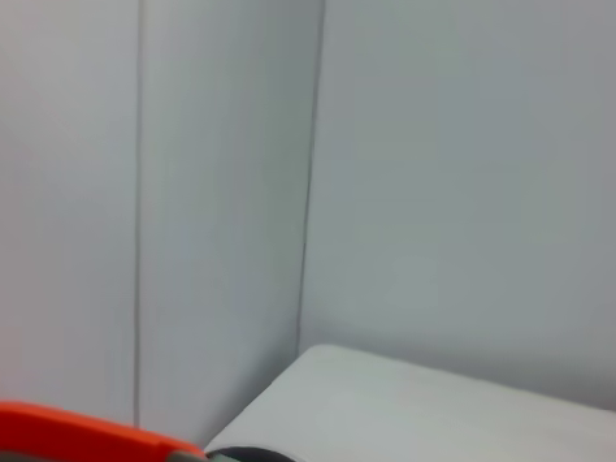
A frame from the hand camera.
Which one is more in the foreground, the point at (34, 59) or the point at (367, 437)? The point at (34, 59).
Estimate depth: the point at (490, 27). 813 mm.
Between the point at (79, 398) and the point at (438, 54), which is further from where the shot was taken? The point at (438, 54).
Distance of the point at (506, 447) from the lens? 756 mm.
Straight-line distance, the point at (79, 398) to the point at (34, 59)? 233 mm.
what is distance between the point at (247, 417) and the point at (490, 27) 458 mm.
